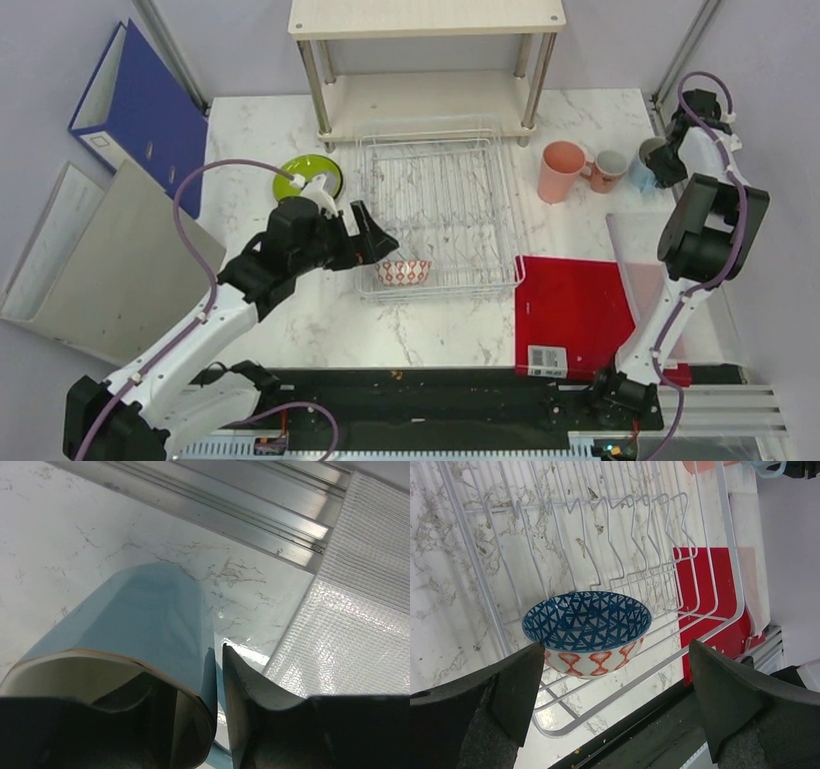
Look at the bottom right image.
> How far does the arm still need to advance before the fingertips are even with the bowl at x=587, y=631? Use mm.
Approx. 87 millimetres.
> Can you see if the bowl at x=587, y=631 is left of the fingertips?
Yes.
